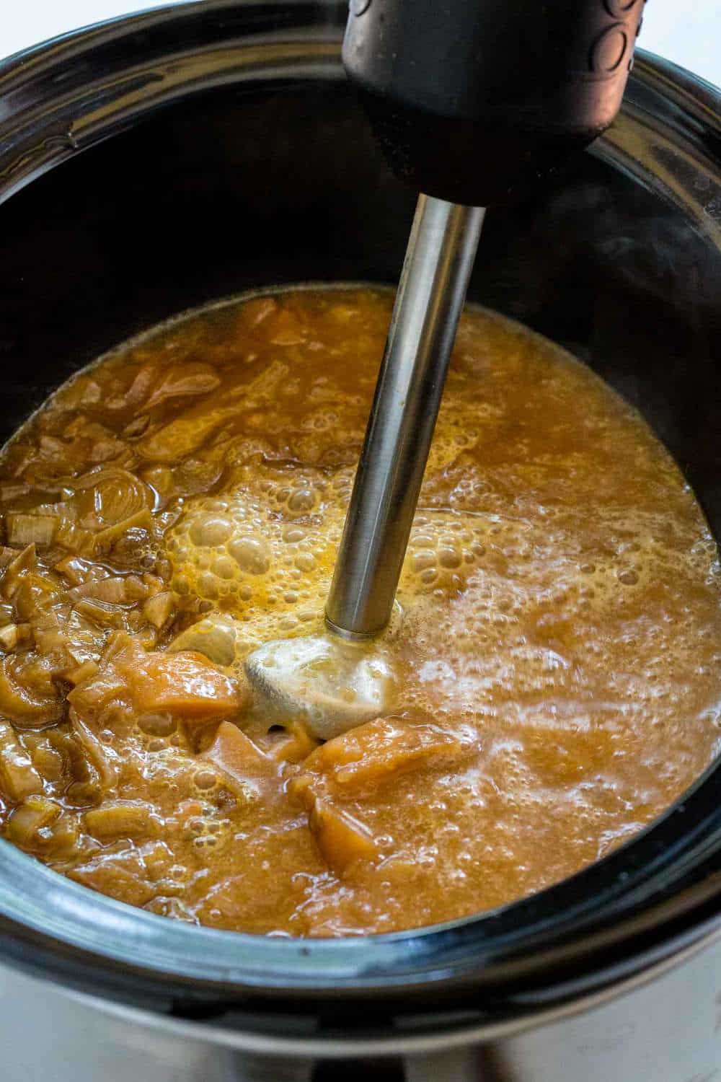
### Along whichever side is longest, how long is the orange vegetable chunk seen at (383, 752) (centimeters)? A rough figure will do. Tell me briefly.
Judging from the image, the orange vegetable chunk seen at (383, 752) is about 6 centimetres long.

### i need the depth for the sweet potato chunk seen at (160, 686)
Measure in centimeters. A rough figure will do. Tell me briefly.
The distance between the lens and the sweet potato chunk seen at (160, 686) is 62 centimetres.

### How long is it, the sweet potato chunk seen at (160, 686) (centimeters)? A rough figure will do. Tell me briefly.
The longest measurement of the sweet potato chunk seen at (160, 686) is around 6 centimetres.

